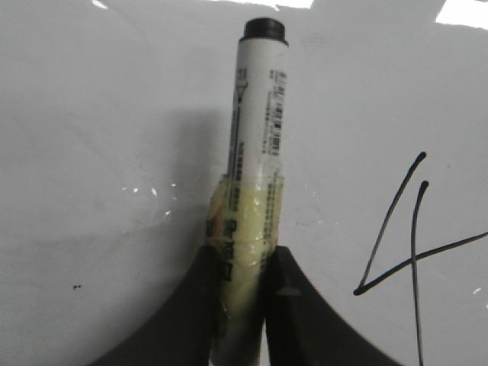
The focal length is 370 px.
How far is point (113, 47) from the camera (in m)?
0.135
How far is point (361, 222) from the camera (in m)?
0.171
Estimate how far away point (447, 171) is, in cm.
19.1
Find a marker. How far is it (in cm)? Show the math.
Position in the image: (246, 201)
Opposite edges: (216, 189), (281, 195)
Size in pixels = sqrt((281 - 216)^2 + (195 - 189)^2) = 65 px
Physical size: about 1.8 cm
Distance from the camera = focal length * physical size / size in pixels = 370 * 1.8 / 65 = 10.2 cm
